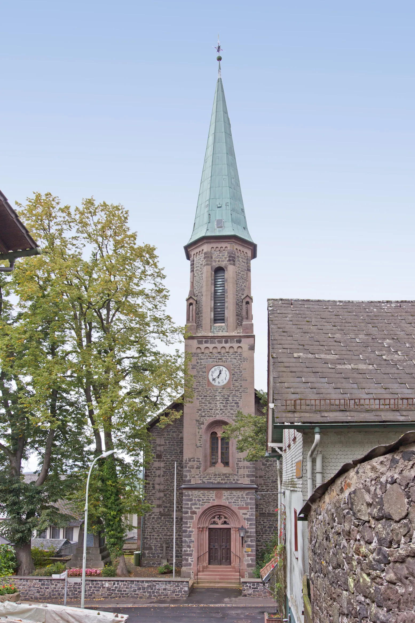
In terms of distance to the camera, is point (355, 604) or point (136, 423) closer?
point (355, 604)

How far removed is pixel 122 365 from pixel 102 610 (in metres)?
11.2

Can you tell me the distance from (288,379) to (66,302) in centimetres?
1829

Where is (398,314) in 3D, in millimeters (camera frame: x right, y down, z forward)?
(4117, 57, 12383)

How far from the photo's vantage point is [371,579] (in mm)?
3379

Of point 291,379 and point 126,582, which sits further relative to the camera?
point 126,582

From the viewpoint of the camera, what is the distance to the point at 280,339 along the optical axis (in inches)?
438

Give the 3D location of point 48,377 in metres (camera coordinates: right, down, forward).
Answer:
(-6.75, 2.80, 24.38)

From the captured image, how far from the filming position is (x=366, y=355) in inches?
424

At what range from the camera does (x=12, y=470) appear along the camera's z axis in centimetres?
2758

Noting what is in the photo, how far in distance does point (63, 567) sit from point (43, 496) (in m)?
3.37

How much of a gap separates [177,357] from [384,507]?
25554 millimetres

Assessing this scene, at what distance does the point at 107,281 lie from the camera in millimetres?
26234

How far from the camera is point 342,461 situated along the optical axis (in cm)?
959

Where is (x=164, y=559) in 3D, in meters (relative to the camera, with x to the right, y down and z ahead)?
(-2.32, 13.33, 30.94)

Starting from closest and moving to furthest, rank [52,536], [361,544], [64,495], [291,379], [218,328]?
1. [361,544]
2. [291,379]
3. [64,495]
4. [218,328]
5. [52,536]

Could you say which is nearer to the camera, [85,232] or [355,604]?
[355,604]

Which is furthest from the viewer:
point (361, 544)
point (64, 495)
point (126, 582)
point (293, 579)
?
point (64, 495)

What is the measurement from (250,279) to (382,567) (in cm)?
3057

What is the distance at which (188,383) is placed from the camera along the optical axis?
95.7 ft

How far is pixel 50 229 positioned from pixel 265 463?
16819 mm

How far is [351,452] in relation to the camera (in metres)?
9.61

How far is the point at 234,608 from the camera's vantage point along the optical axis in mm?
21188
